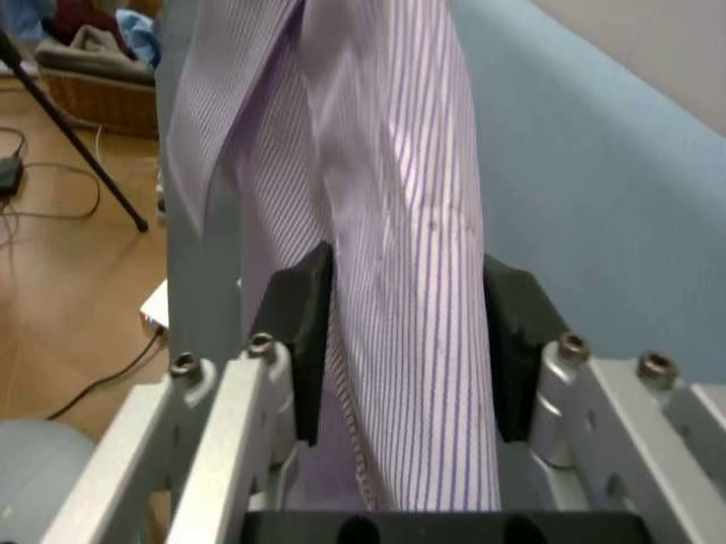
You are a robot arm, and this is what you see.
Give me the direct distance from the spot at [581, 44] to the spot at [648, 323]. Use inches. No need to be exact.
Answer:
15 inches
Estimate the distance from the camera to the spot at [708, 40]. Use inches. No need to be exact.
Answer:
20 inches
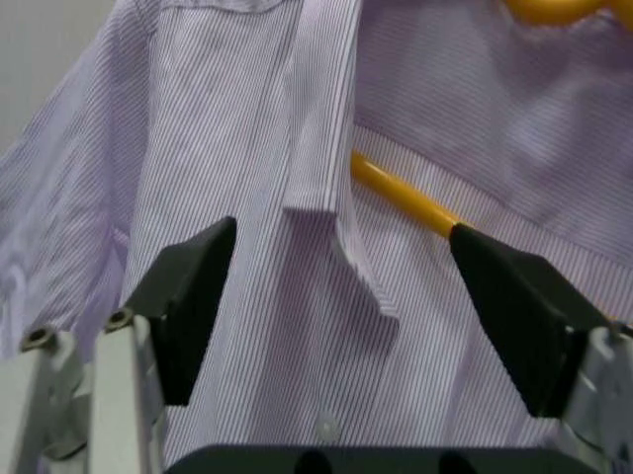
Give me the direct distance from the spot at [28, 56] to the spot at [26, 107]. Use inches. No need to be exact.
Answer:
2 inches
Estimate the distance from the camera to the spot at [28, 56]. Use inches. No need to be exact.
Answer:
15 inches
